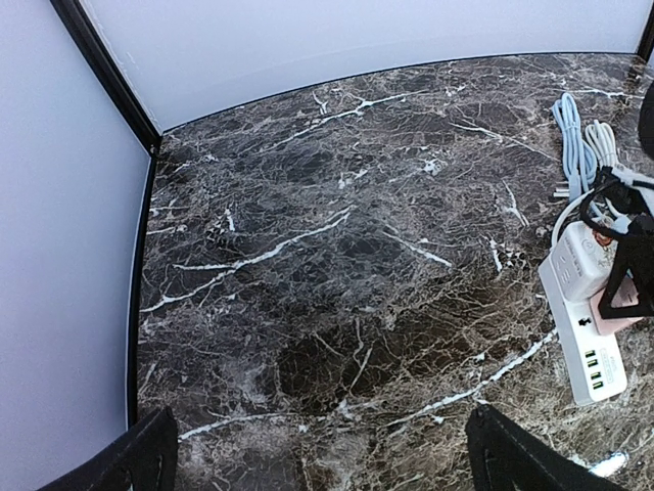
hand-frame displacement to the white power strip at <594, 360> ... Right 25.0 cm, down 10.6 cm and forward 11.6 cm.
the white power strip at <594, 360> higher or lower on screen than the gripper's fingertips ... Higher.
